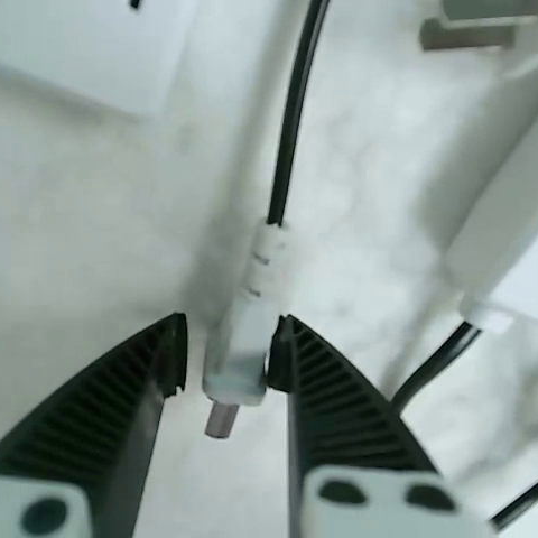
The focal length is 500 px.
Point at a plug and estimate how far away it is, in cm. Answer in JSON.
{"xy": [239, 342], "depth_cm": 11.6}
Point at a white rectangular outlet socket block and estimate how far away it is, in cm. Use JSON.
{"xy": [110, 53], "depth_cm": 8.2}
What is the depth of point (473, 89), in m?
0.10
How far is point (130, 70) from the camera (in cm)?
8.4
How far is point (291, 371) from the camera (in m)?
0.11
